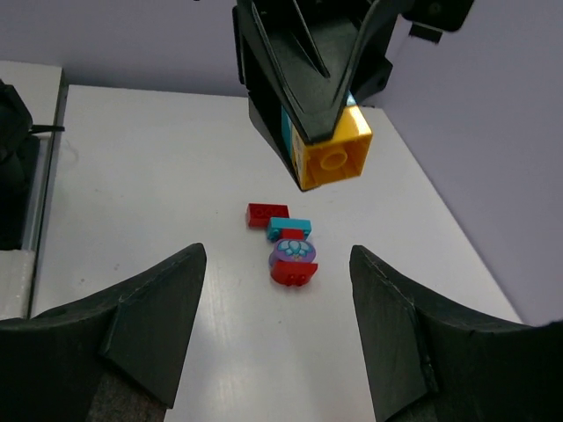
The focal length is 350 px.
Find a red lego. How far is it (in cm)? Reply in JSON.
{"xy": [259, 213], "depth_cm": 53.3}
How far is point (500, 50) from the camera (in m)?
0.597
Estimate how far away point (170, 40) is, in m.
0.657
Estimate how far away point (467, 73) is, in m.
0.659
